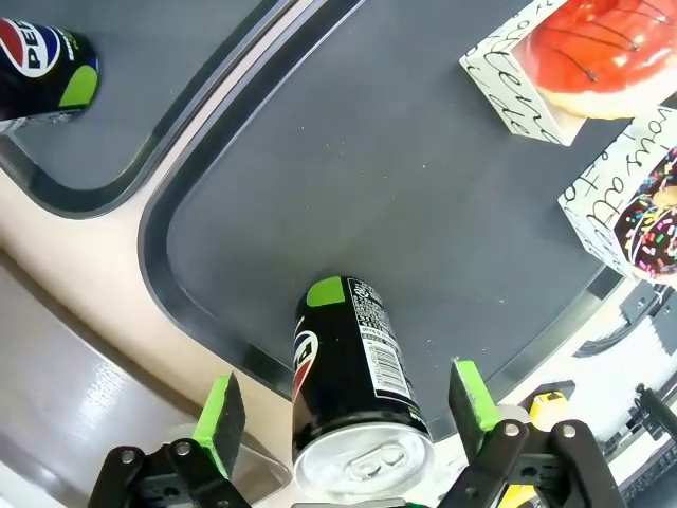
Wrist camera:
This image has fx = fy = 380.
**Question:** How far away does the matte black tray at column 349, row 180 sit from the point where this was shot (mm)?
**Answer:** 196 millimeters

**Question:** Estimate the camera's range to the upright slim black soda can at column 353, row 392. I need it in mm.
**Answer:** 130 millimeters

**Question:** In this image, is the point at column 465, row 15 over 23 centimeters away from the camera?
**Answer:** no

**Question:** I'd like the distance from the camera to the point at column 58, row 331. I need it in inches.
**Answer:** 8.4 inches

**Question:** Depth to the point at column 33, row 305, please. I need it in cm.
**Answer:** 20.3 centimeters

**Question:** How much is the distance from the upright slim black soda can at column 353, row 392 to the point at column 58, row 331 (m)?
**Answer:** 0.221 meters

